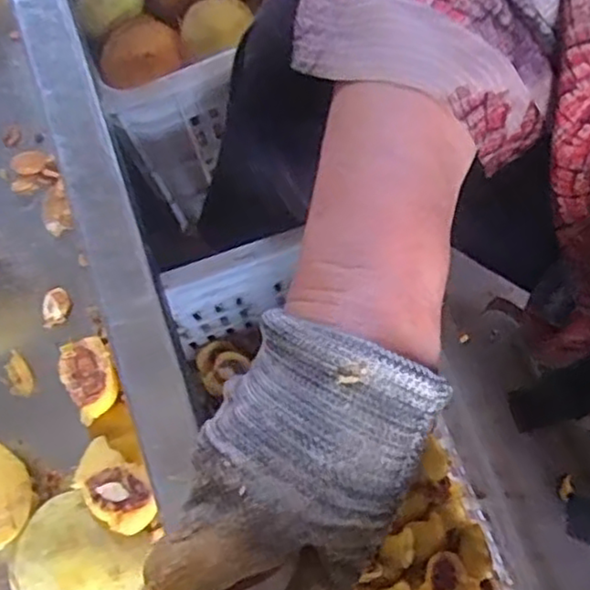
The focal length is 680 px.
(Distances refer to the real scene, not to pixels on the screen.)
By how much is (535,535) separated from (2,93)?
422mm

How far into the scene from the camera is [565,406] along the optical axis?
477mm

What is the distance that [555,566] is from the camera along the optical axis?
42.0 centimetres

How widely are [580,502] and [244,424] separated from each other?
319 millimetres

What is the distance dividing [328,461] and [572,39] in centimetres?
17.5

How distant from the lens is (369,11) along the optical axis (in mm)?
262

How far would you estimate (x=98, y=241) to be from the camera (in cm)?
31.3

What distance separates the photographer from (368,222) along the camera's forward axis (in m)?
0.229

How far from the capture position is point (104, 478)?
0.307 meters

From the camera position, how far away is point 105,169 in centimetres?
32.4

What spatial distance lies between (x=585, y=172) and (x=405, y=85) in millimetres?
92

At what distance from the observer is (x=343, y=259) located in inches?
9.10

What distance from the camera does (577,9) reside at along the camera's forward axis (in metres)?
0.241

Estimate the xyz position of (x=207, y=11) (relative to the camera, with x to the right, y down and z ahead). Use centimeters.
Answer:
(-6.9, -22.8, 56.8)

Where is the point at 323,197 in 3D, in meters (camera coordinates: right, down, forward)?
(0.011, -0.035, 0.251)

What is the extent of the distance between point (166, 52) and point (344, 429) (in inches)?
17.50

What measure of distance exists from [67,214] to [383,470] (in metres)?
0.239

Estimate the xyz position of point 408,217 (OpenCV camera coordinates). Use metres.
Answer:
(0.038, -0.025, 0.225)
